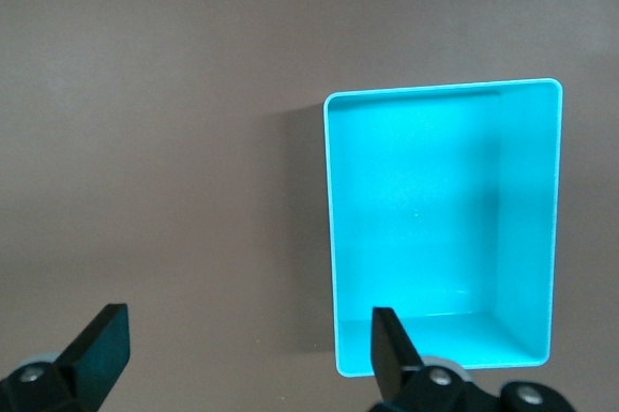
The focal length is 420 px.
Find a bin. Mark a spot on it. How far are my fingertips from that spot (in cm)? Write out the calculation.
Where the fingertips would meet: at (253, 316), depth ≈ 16.4 cm
Bin: at (440, 228), depth ≈ 53.8 cm
Ahead = object depth - fingertip depth = 53.8 - 16.4 = 37.4 cm
Right of the fingertips ≈ 21.8 cm
Down from the fingertips ≈ 2.2 cm
Distance = sqrt(ahead^2 + right^2 + down^2) = sqrt(37.4^2 + 21.8^2 + 2.2^2) = 43.3 cm
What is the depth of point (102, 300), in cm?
56.2
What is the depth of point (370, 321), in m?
0.552
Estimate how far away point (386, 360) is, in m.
0.127
